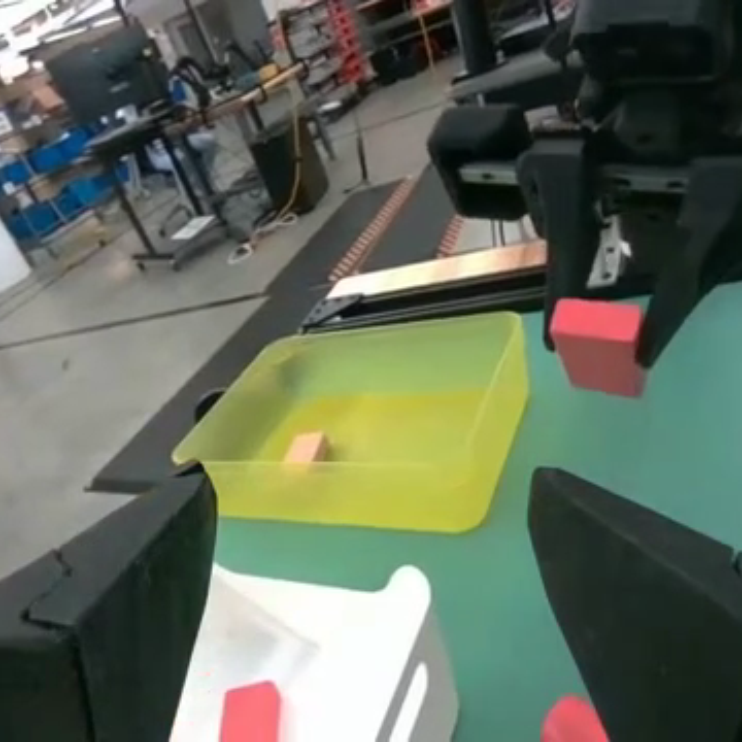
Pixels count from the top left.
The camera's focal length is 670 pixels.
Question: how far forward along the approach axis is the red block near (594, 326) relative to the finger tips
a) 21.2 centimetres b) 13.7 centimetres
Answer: b)

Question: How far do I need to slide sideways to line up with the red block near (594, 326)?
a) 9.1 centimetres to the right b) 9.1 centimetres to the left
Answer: a)

